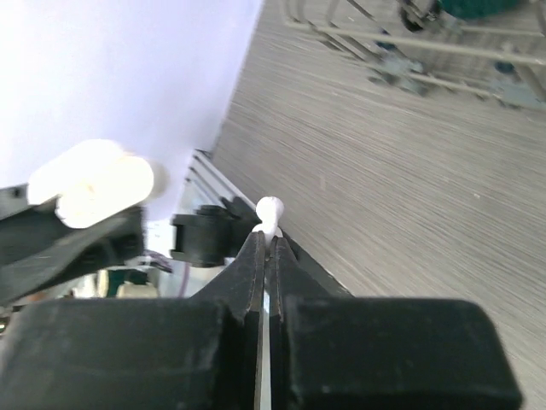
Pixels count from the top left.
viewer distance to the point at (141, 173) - 177mm
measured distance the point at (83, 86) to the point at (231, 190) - 323mm
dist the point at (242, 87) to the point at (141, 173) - 516mm
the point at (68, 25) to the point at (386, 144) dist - 540mm
